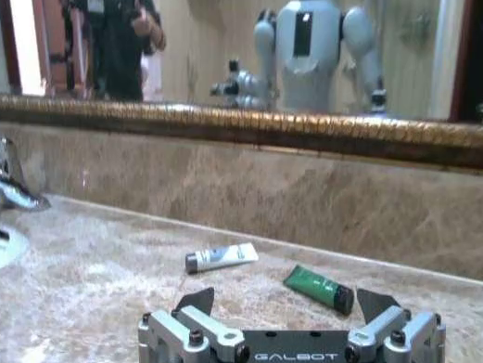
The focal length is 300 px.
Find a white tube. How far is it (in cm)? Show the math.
Location: (220, 257)
Opposite edges: (185, 264), (255, 250)
Apparent span = sqrt((255 - 185)^2 + (264 - 250)^2) = 71 px
Real span: about 10.9 cm
Distance = focal length * real span / apparent span = 300 * 10.9 / 71 = 46.1 cm
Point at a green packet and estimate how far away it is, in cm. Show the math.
Location: (318, 288)
Opposite edges: (290, 275), (352, 304)
Apparent span = sqrt((352 - 290)^2 + (304 - 275)^2) = 68 px
Real span: about 9.0 cm
Distance = focal length * real span / apparent span = 300 * 9.0 / 68 = 39.7 cm
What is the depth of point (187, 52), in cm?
233.1
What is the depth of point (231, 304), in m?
0.377
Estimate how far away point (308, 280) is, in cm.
40.3
